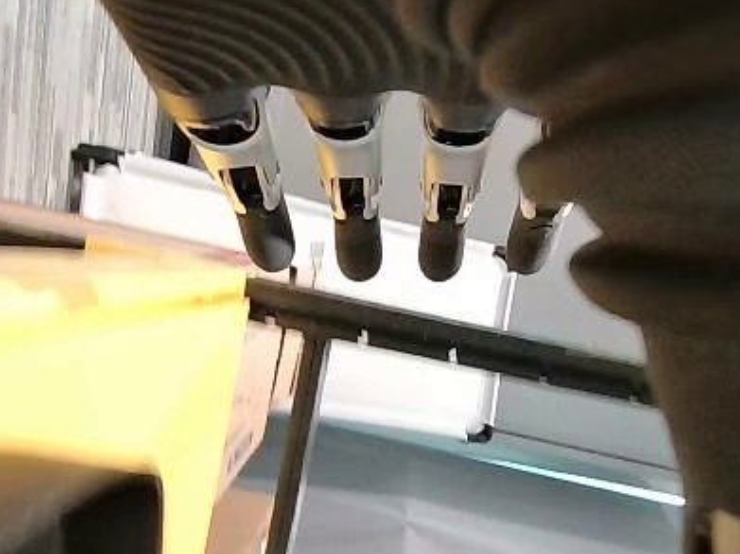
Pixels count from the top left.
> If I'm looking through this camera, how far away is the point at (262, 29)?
8.6 centimetres
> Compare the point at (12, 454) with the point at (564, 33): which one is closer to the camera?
The point at (564, 33)
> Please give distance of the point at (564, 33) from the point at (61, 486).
14.5 centimetres
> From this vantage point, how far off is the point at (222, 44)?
9.0 centimetres
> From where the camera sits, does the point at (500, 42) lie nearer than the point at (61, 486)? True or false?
True
